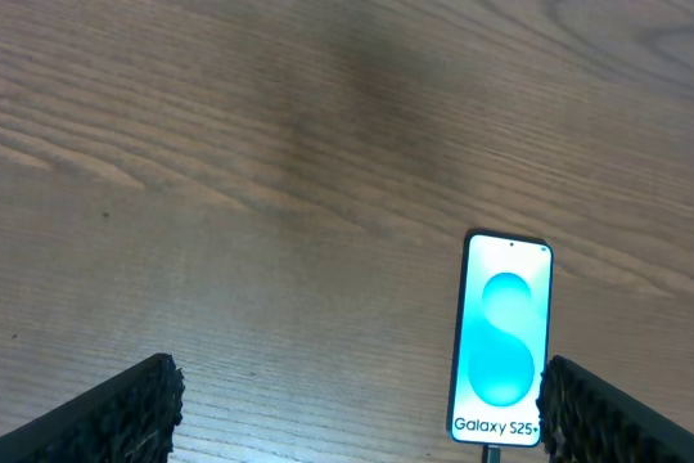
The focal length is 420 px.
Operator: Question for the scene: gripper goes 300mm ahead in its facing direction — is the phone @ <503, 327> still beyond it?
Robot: no
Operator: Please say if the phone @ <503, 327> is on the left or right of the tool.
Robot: right
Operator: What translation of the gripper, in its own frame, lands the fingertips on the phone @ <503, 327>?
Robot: 108mm to the right / 136mm down / 187mm forward
